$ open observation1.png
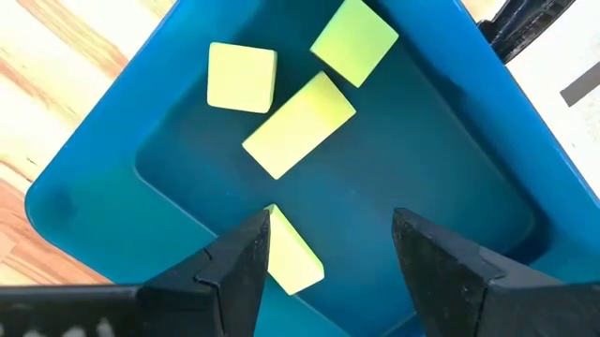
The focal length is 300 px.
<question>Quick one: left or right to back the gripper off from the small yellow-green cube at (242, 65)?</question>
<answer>Right</answer>
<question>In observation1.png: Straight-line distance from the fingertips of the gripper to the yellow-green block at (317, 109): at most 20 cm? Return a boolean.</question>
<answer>True</answer>
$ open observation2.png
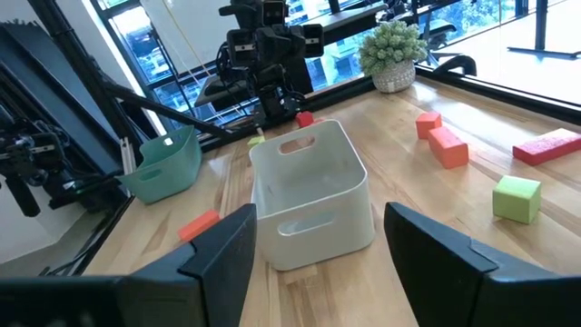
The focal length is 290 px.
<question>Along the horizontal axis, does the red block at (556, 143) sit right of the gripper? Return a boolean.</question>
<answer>True</answer>
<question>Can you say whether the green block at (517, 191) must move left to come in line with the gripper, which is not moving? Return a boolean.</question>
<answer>True</answer>
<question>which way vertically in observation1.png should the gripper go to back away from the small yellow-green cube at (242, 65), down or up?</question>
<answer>Down</answer>
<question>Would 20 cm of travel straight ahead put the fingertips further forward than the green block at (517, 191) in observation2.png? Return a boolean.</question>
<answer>True</answer>
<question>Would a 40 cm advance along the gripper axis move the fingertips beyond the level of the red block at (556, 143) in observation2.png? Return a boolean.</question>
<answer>True</answer>
